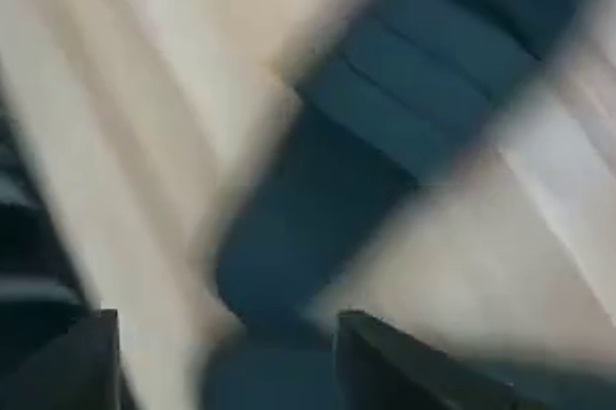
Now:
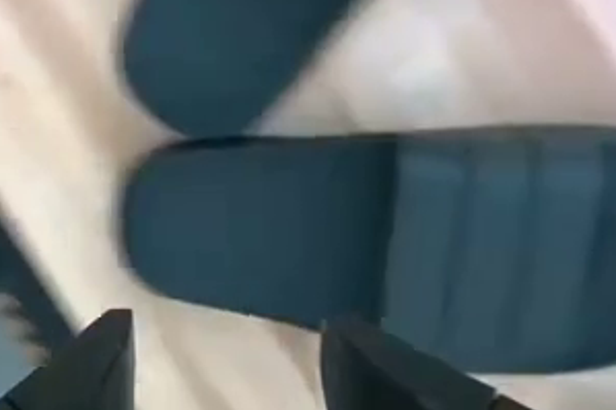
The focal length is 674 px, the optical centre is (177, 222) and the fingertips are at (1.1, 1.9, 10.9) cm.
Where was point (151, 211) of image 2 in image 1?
[224, 381]
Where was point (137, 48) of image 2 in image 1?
[226, 258]
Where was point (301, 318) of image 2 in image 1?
out of view
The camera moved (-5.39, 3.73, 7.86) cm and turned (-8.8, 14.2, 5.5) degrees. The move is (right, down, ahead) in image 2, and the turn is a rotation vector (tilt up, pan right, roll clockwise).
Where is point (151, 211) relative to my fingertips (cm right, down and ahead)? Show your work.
Match in image 1: (224, 381)
Lens distortion: small
With the camera's turn undone = (224, 381) rotated by (8.8, -14.2, -5.5) degrees = (66, 278)
Shift in x = 66 - 151 = -85 px
Pixels from centre = 66 - 177 = -111 px
Depth = (focal length × move right - pixels from centre × move ahead) / shift = (674 × (-5.39) - (-111) × 7.86) / (-85) = (-3632.86 - (-872.46)) / (-85) = -2760.4 / (-85) = 32.5 cm
Right of the camera = (x - centre x) × depth / focal length = (151 - 177) × 32.5 / 674 = -1.3 cm
Down from the camera = (y - centre y) × depth / focal length = (211 - 222) × 32.5 / 674 = -0.5 cm
From the fingertips = (right, down, depth) - fingertips = (-1.3, -0.5, 32.5) - (1.1, 1.9, 10.9) = (-2.4, -2.4, 21.6) cm
If I closed now, would that point be between the fingertips? no
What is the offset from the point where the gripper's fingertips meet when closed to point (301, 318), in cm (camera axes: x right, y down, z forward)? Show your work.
Match in image 1: out of view, so can't triangulate
Depth by eye ≈ 31.0 cm
Right of the camera = (x - centre x) × depth / focal length = (301 - 177) × 31.0 / 674 = 5.7 cm
Down from the camera = (y - centre y) × depth / focal length = (318 - 222) × 31.0 / 674 = 4.4 cm
From the fingertips = (right, down, depth) - fingertips = (5.7, 4.4, 31.0) - (1.1, 1.9, 10.9) = (4.6, 2.5, 20.1) cm
If I closed now, would that point be between the fingertips? no
